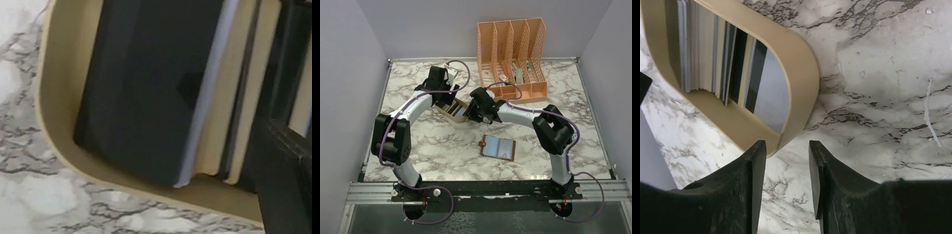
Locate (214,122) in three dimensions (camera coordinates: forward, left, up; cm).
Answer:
(21.5, -2.5, -0.2)

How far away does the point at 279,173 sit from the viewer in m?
0.125

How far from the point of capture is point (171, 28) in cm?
19.2

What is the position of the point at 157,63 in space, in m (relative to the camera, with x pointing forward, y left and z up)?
(0.196, -0.001, 0.022)

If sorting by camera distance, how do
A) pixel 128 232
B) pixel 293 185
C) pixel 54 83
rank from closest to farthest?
pixel 293 185 < pixel 54 83 < pixel 128 232

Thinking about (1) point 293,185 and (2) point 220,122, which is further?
(2) point 220,122

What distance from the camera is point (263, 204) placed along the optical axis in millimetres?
141

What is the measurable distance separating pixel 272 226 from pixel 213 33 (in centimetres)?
8.2

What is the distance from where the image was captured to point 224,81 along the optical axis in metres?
0.208

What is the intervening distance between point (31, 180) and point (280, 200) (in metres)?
0.177

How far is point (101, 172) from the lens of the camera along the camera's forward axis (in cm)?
21.7

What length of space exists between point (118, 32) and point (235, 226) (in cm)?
11.9

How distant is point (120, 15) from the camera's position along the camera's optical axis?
200 mm

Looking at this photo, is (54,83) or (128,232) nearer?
(54,83)

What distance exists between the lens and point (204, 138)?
0.215 meters

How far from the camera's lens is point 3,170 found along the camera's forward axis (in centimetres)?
27.1

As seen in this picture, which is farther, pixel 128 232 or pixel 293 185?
pixel 128 232

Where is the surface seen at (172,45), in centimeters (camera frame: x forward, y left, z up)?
(19.3, -0.7, 2.9)

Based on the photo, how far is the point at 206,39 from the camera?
0.188 m

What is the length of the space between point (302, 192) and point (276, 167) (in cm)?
2.0

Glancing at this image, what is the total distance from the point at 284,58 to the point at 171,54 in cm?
5.4

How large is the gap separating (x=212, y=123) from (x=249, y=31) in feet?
0.143

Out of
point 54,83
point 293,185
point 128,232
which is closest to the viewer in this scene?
point 293,185
